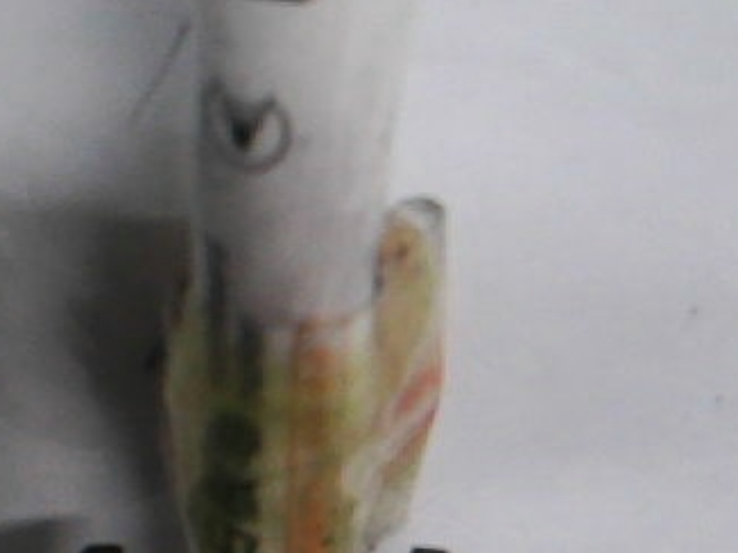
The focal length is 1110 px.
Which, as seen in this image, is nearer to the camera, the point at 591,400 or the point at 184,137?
the point at 184,137

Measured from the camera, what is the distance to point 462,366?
0.135 meters

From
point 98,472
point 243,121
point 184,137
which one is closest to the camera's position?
point 243,121

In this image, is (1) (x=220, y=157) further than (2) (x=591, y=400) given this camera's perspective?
No

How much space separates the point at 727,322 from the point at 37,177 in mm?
82

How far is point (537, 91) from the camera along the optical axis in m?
0.118

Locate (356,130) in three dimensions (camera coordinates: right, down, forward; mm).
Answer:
(-1, -12, 90)

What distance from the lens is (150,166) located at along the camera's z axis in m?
0.117

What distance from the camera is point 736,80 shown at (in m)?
0.121

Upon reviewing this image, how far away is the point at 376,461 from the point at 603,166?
0.135 ft

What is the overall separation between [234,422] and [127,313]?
0.036 meters

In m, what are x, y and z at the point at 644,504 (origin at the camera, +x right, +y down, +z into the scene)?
(0.036, 0.030, 0.151)

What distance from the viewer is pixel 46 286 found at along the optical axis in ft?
0.402

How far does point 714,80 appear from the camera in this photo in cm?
12.1

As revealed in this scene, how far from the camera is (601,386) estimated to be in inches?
5.50

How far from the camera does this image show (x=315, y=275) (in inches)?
3.59

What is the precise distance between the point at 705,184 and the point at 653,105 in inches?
0.47

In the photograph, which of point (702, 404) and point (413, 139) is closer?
point (413, 139)

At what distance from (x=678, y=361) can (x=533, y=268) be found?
0.078 feet

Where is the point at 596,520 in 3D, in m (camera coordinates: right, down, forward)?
(0.030, 0.032, 0.151)

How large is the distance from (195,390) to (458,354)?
45mm

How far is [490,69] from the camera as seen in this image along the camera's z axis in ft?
0.381

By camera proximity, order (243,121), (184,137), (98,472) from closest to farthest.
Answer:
(243,121)
(184,137)
(98,472)
